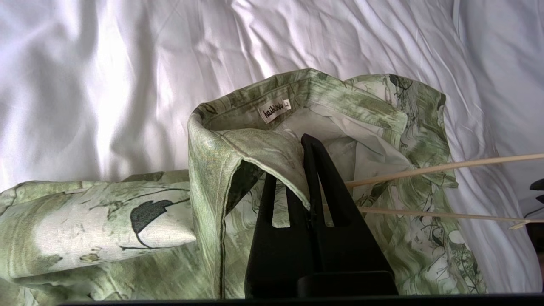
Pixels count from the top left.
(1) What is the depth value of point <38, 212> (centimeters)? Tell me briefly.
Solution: Approximately 17.5 cm.
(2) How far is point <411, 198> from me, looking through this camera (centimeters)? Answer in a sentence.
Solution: The camera is 38.9 cm from point <411, 198>.
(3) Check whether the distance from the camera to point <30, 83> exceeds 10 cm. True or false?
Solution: True.
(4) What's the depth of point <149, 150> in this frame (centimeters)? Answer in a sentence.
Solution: The depth is 24.8 cm.
